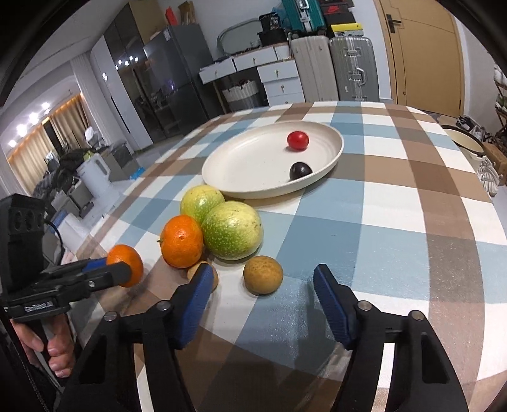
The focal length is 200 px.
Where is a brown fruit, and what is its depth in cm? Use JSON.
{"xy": [263, 274], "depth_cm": 12.8}
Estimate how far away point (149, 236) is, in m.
0.237
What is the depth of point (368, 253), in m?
0.139
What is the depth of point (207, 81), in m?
1.532
